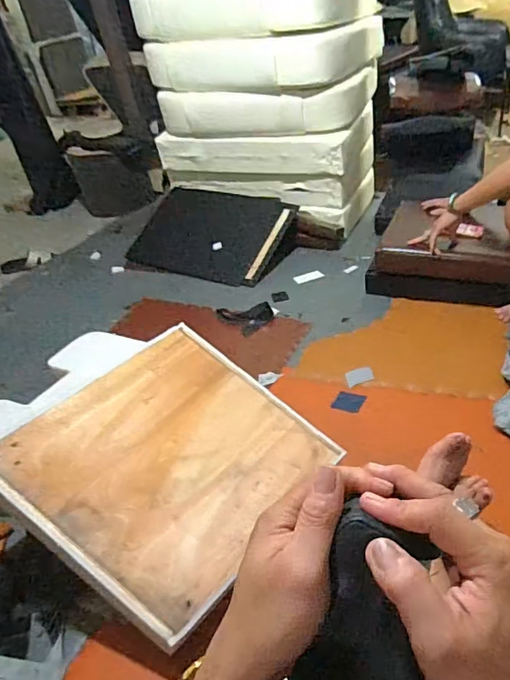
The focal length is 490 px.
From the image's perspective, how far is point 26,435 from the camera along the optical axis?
1009 millimetres

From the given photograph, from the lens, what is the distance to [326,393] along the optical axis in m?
1.354

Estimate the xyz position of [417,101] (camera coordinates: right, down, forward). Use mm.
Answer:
(813, -1113, 2541)

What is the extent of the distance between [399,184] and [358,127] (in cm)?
54.7

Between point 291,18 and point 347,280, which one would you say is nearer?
point 347,280

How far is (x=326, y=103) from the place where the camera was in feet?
6.953

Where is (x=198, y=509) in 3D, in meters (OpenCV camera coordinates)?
(-0.111, 0.346, 0.956)

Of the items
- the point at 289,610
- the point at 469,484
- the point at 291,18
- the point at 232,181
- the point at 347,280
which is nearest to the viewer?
the point at 289,610

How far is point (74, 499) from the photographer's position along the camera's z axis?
92.9 cm

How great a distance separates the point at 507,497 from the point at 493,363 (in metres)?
0.484

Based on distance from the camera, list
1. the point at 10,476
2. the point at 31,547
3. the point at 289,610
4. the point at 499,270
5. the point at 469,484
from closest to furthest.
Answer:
the point at 289,610 → the point at 469,484 → the point at 10,476 → the point at 31,547 → the point at 499,270

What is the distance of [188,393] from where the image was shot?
3.720ft

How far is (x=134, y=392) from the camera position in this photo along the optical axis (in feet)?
3.676

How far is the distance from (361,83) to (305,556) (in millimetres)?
2344

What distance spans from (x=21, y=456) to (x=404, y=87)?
241.3cm

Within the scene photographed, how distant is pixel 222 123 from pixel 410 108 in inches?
38.62

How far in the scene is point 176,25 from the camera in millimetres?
2301

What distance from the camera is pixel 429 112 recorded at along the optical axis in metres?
2.530

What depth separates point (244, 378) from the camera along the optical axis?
1172 millimetres

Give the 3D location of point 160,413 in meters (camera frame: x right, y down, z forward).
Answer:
(-0.196, 0.174, 1.097)

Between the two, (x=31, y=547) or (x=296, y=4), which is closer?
(x=31, y=547)

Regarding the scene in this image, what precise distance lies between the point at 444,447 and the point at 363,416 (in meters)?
0.346

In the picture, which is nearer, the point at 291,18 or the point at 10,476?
the point at 10,476
